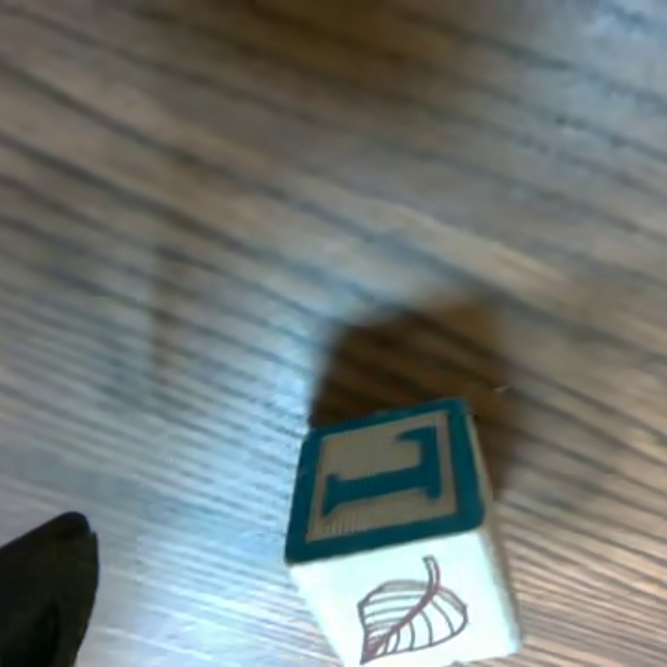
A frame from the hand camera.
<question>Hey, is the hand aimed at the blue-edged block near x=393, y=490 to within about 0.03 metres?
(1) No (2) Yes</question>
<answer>(2) Yes</answer>
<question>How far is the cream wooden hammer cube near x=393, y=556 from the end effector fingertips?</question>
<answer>0.012 metres</answer>
